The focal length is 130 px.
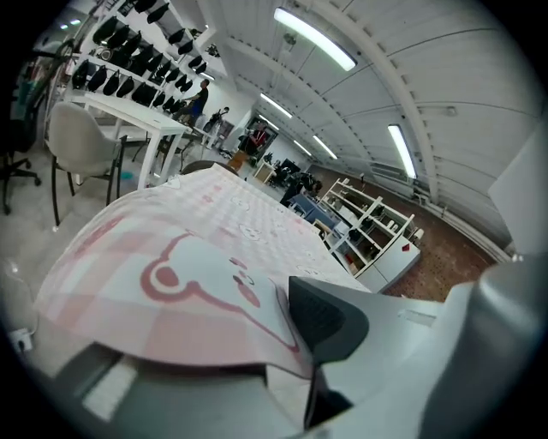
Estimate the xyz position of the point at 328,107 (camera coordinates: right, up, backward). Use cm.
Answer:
(124.5, 255.6, -240.4)

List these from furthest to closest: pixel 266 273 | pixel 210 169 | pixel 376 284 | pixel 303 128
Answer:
pixel 303 128 → pixel 376 284 → pixel 210 169 → pixel 266 273

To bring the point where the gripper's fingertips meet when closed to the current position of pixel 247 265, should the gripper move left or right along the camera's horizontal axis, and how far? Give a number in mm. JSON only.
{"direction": "left", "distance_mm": 64}

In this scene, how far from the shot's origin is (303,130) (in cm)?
479.1

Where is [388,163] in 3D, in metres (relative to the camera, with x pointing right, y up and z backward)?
(2.930, 1.359, -2.594)

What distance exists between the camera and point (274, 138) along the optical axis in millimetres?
5389

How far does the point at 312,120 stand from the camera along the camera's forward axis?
140.20 inches

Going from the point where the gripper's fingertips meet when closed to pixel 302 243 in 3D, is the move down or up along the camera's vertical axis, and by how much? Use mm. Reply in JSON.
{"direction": "down", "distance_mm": 63}

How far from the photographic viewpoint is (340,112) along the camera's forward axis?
2342 mm

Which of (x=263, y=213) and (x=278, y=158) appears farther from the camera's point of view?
(x=278, y=158)

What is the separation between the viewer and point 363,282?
217.1 cm

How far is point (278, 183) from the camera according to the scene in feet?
18.96

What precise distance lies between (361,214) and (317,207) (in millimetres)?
1968

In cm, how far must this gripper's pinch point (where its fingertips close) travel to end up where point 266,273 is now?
16.5

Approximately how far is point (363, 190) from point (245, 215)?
4733mm

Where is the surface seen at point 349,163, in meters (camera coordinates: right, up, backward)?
(2.949, 2.080, -4.535)

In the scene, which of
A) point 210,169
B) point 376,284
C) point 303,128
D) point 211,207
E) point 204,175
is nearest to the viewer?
point 211,207

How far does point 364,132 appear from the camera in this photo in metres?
2.36

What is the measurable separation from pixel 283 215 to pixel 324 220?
1768 millimetres

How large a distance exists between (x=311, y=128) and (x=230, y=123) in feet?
10.39

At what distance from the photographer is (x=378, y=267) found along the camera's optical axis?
206.0cm

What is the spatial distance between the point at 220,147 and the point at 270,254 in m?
5.75

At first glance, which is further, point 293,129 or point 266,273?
point 293,129

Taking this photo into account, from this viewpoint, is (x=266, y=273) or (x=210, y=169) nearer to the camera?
(x=266, y=273)

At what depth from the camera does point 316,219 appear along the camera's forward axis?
1.84 m

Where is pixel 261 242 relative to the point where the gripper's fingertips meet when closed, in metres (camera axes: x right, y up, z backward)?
(-0.046, -0.019, -0.236)

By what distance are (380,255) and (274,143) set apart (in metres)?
5.71
